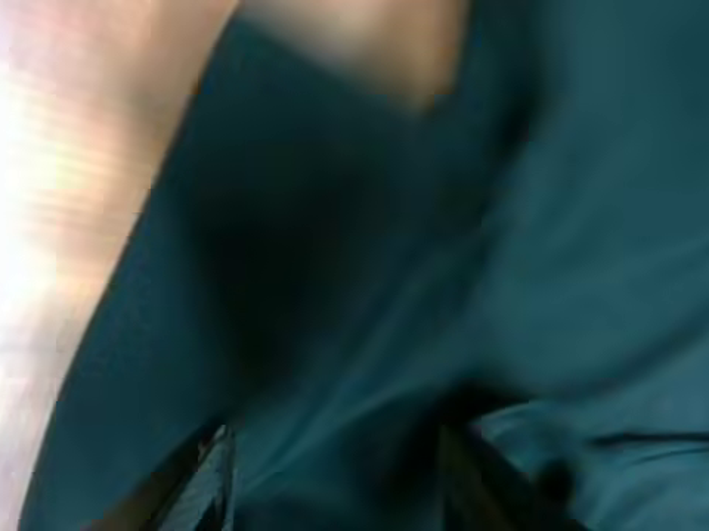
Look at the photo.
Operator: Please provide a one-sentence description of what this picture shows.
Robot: The picture is a blurry close-up of rumpled dark teal fabric beside a pale, shiny surface, with parts of what appears to be a gripper at the bottom edge.
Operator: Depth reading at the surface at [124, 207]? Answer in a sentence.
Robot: The surface at [124, 207] is at a depth of 4.0 inches.
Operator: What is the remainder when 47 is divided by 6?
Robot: The remainder is 5.
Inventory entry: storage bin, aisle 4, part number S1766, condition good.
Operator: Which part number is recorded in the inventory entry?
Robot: The recorded part number is S1766.
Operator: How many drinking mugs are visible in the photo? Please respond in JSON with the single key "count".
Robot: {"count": 0}
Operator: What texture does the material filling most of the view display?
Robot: It displays soft folds and creases, with no evident printed pattern.
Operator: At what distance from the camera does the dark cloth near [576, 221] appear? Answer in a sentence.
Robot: In camera coordinates, the dark cloth near [576, 221] has a depth of 6.3 inches.
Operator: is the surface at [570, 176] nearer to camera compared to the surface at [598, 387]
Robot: yes
